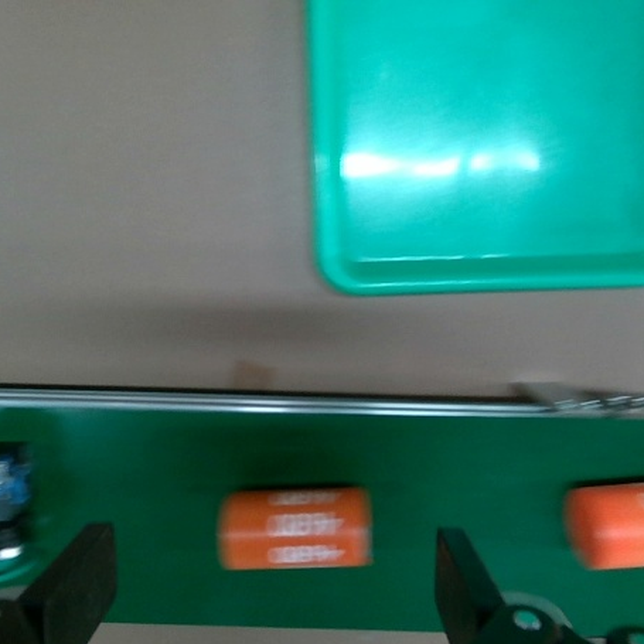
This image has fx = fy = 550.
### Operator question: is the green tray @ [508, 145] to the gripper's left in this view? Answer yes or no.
No

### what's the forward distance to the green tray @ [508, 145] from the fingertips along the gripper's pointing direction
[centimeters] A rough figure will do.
Approx. 22 cm.

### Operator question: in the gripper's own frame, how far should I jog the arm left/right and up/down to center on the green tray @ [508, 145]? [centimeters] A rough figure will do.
Right 14 cm; up 17 cm.

